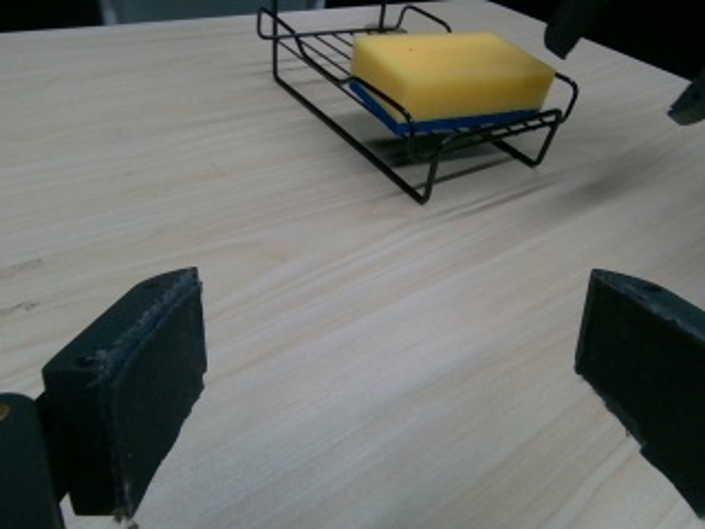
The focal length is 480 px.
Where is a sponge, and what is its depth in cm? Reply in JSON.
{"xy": [465, 80], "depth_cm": 27.4}
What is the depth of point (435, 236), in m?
0.272
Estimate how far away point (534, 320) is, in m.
0.234
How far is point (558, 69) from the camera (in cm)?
48.6
